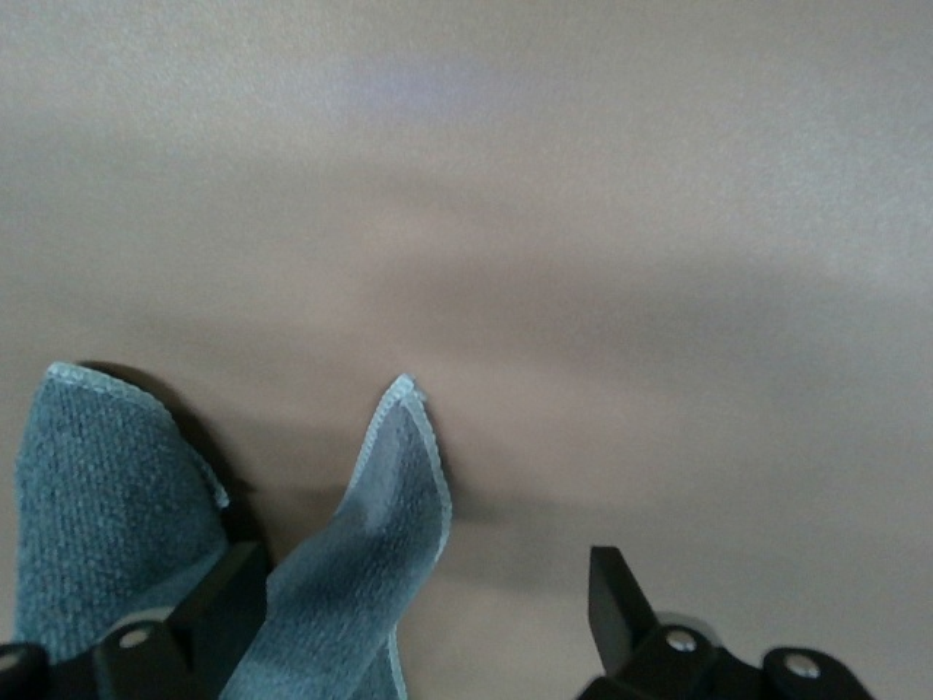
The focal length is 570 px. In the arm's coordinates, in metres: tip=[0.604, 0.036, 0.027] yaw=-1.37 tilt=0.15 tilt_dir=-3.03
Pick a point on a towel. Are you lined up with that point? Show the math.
Towel: at (357, 585)
Where the gripper would land: (436, 528)
Error right in the image ≈ -0.022 m
Error up in the image ≈ -0.008 m
Image right, in the arm's axes = (cos(yaw), sin(yaw)) = (cos(-1.37), sin(-1.37)) = (0.199, -0.980)
Image up, in the arm's axes = (-sin(yaw), cos(yaw)) = (0.980, 0.199)
Move = error right × image right + error up × image up = -0.022 × (0.199, -0.980) + (-0.008) × (0.980, 0.199) = (-0.012, 0.020) m
Goal = tip + move = (0.604, 0.036) + (-0.012, 0.020) = (0.592, 0.056) m
Length of the move = √((-0.012)² + 0.020²) = 0.023 m
Lined up (within 0.02 m)? 0.023 ≥ 0.02, so no
